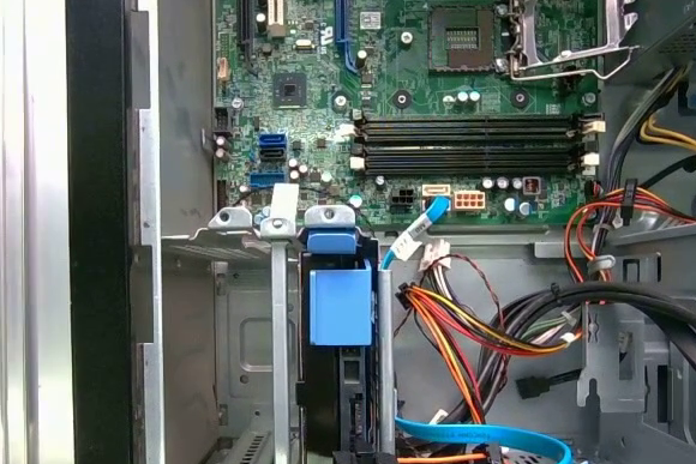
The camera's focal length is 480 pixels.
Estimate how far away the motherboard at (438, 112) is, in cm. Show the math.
Physical size ≈ 24.2 cm
Endpoints: (215, 112), (595, 112)
Size in the image = 595 − 215 = 380 px
Depth = focal length × physical size ÷ size in the image = 480 × 24.2 ÷ 380 = 30.6 cm
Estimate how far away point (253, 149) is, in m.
0.305
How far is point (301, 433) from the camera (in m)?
0.171
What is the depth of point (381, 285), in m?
0.175
